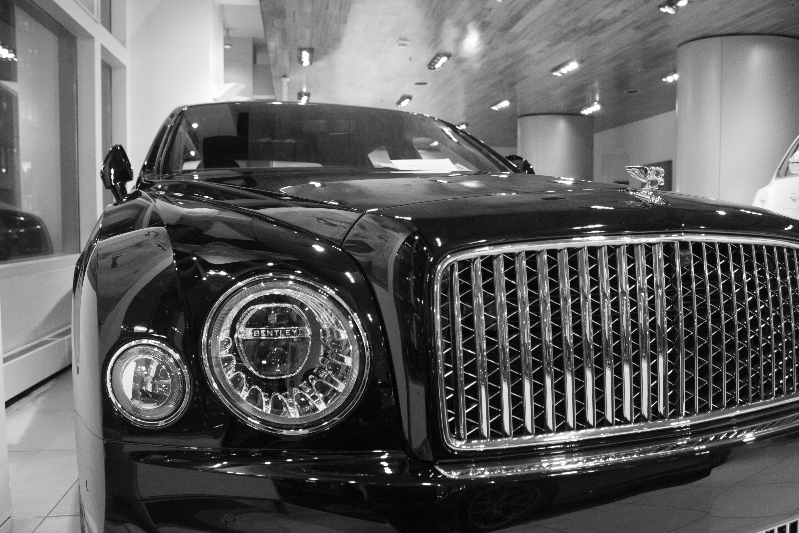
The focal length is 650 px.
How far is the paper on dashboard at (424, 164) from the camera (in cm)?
199.6
